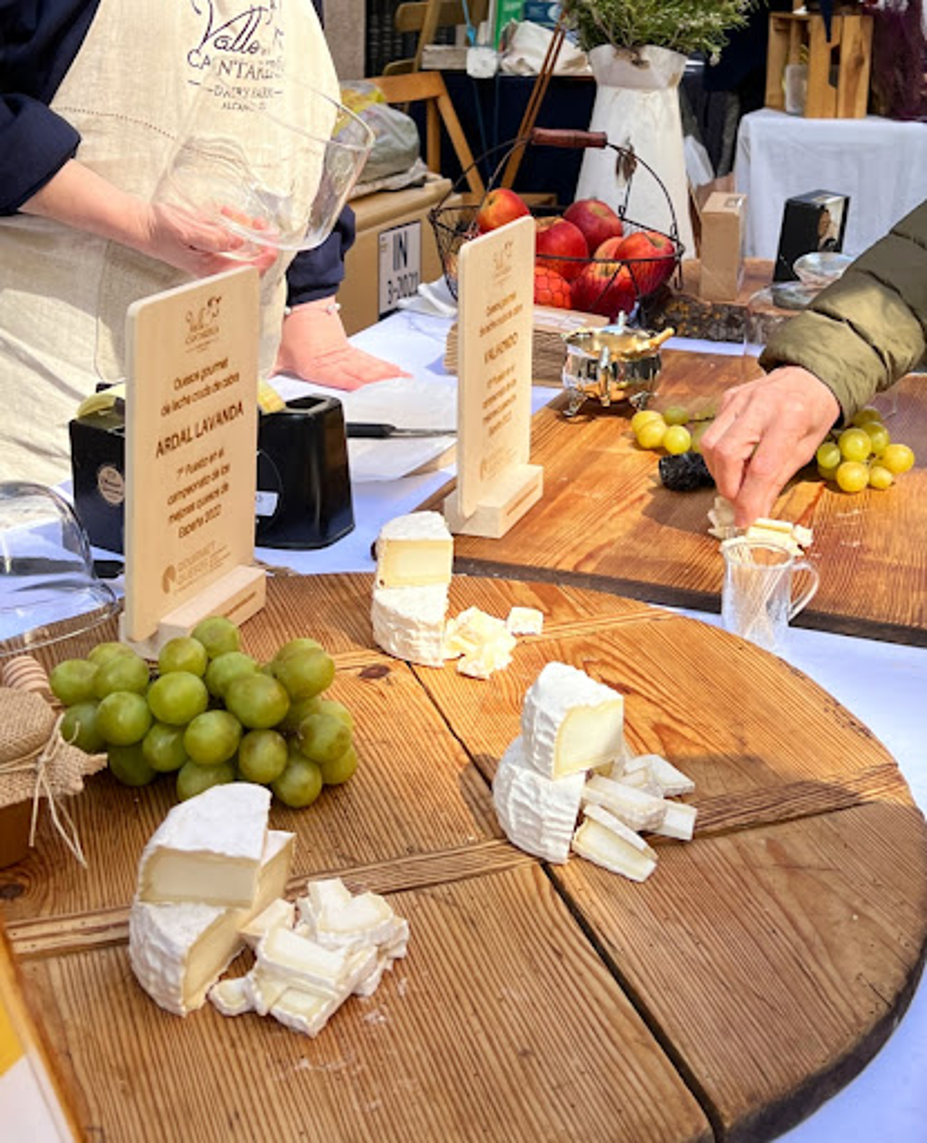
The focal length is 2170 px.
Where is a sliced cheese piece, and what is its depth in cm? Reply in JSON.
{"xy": [199, 936], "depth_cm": 89.8}
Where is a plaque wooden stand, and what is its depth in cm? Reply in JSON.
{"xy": [494, 385], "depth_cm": 136.6}
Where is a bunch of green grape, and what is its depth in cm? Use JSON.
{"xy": [211, 715], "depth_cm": 100.3}
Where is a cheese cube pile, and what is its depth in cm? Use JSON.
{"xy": [586, 780], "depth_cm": 101.8}
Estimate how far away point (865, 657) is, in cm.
125.0
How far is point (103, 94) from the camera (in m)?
1.562
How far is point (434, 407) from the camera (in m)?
1.599
